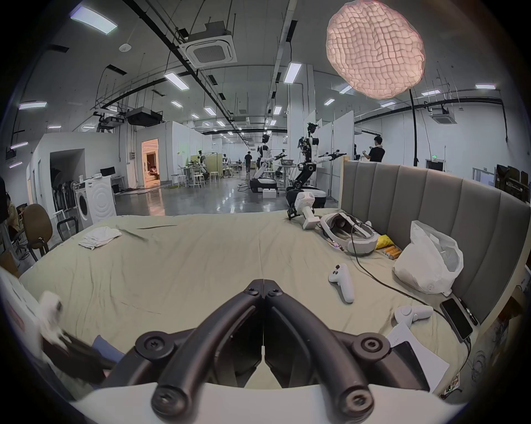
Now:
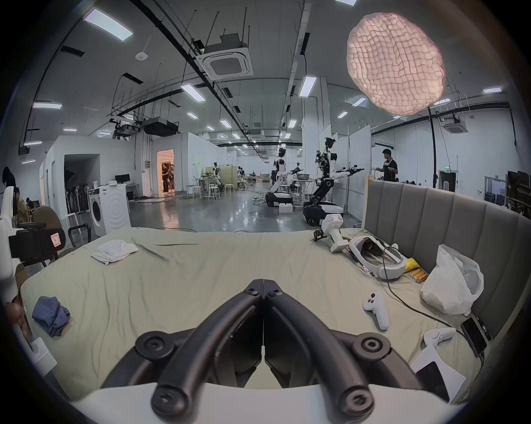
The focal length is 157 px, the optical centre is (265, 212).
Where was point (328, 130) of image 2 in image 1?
[312, 116]
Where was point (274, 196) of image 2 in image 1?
[258, 182]
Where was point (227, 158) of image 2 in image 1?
[212, 146]
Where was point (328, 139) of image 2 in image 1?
[310, 124]
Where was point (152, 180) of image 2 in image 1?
[137, 171]
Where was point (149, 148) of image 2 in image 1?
[134, 139]
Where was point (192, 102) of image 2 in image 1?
[176, 91]
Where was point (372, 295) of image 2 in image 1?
[337, 266]
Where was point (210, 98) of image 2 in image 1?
[193, 86]
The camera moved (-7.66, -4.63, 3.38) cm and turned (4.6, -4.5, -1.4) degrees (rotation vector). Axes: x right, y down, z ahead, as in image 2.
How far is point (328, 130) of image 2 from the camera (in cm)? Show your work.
Match in image 1: (312, 116)
Lens distortion: too large to triangulate
Depth by eye ≈ 319.9 cm
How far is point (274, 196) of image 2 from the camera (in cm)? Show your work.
Match in image 1: (258, 182)
Lens distortion: small
Without the rotation = (258, 182) rotated by (-4.6, 4.5, 1.4) degrees = (271, 195)
Shift in x = 271 − 274 = -3 px, too small to triangulate
Depth by eye ≈ 392.8 cm
